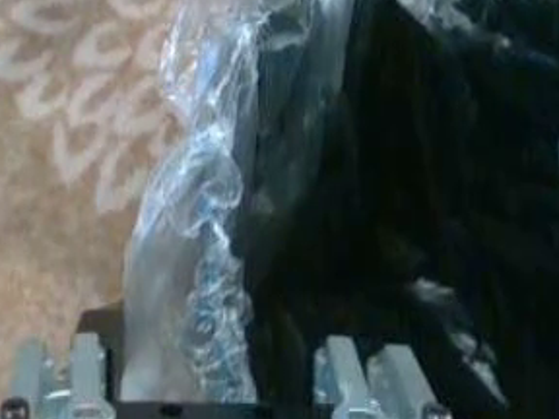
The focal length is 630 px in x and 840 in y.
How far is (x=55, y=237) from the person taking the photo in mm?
451

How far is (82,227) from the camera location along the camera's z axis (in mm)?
461

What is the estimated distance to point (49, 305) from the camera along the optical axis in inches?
16.91

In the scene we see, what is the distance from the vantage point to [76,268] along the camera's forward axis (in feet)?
1.464

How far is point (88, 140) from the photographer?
49.2 centimetres

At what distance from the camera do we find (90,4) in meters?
0.549

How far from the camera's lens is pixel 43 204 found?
45.8cm

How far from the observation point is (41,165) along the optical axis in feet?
1.542
